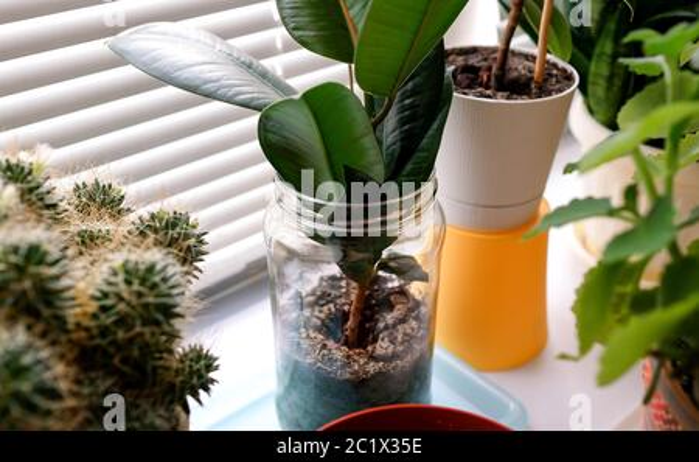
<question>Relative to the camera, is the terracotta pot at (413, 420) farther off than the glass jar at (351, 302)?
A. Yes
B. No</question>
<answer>B. No</answer>
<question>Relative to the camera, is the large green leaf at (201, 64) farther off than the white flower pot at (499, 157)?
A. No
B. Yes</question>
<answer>A. No</answer>
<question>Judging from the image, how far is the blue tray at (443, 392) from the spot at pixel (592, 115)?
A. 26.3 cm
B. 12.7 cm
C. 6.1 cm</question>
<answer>A. 26.3 cm</answer>
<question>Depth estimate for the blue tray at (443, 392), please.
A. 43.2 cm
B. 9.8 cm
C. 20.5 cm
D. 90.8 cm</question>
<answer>D. 90.8 cm</answer>
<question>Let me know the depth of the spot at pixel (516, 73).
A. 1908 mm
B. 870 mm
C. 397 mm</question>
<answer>B. 870 mm</answer>
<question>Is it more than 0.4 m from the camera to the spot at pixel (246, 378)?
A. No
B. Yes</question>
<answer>B. Yes</answer>
